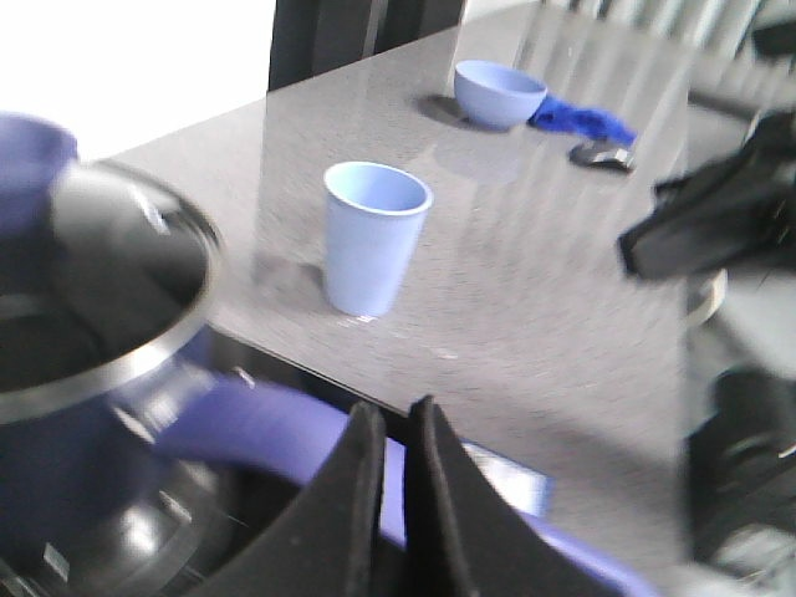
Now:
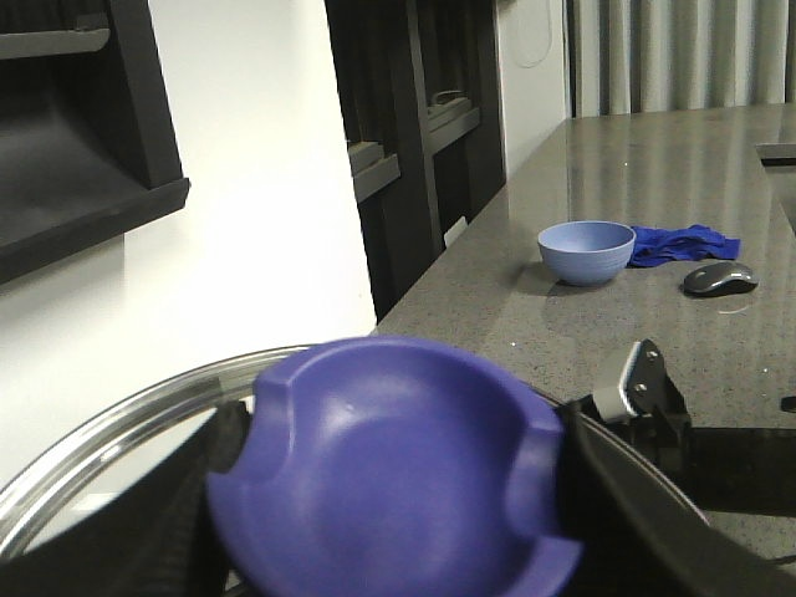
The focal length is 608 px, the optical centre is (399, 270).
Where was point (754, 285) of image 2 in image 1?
[630, 171]
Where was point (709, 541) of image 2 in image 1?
on the gripper
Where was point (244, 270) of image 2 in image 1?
out of view
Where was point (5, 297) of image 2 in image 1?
out of view
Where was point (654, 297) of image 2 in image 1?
[540, 155]
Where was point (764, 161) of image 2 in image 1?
[692, 95]
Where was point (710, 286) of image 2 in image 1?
[592, 160]
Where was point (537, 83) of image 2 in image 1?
out of view
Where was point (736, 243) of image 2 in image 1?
[633, 135]
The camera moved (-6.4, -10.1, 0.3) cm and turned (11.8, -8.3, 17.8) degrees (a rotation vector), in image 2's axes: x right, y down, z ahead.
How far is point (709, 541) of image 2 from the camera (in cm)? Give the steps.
Same point in image 1: it moves with the camera, so can't triangulate
Estimated depth ≈ 6.8 cm
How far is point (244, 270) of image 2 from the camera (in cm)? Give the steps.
Same point in image 1: out of view, so can't triangulate
Estimated depth ≈ 62.8 cm
